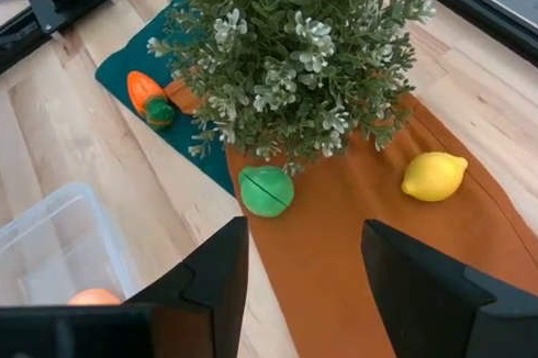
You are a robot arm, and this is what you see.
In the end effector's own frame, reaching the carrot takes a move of 0.159 meters to the left, 0.002 meters up and 0.342 meters forward.
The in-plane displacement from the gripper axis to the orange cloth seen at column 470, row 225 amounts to 0.170 meters to the right and 0.097 meters down.
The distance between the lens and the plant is 0.210 meters.
